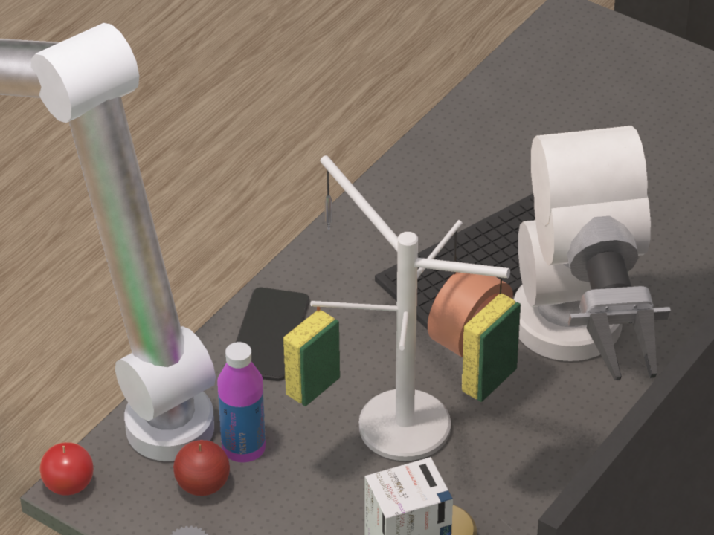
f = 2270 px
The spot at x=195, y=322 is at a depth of 3.88 metres.
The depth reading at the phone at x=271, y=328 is 2.91 metres.
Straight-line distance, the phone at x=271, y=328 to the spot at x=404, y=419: 0.25 metres.
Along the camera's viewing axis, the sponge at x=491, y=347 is 2.56 metres out.
